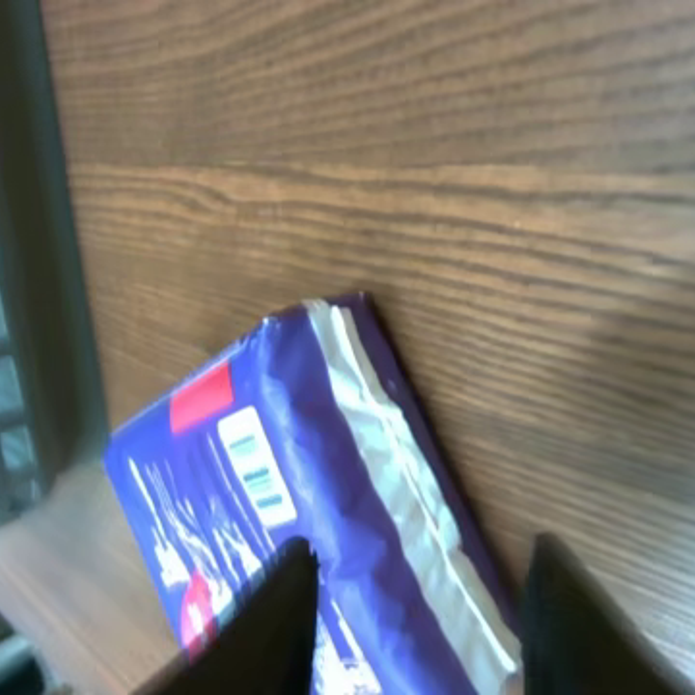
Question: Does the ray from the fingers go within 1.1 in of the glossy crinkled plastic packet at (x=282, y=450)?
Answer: no

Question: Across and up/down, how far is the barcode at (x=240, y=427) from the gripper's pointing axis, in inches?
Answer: 1.8 in to the left; 1.0 in down

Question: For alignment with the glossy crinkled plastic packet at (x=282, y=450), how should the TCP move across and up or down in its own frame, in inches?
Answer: 1.3 in to the left; 1.1 in down

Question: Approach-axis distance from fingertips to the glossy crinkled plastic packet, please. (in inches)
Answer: about 2.7 in

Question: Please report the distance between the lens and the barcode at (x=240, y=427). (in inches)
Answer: about 6.9 in

